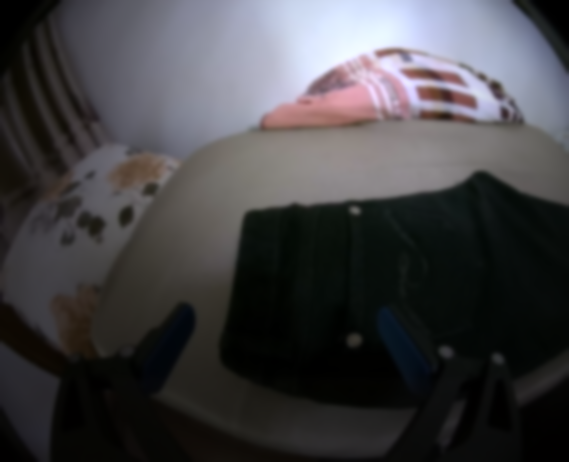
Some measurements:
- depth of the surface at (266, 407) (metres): 0.14
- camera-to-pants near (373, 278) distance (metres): 0.16
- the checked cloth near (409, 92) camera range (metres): 0.31
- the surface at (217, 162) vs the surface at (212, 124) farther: surface at (212, 124)
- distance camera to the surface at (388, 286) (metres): 0.15
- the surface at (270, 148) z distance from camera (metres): 0.43
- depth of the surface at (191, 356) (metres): 0.18
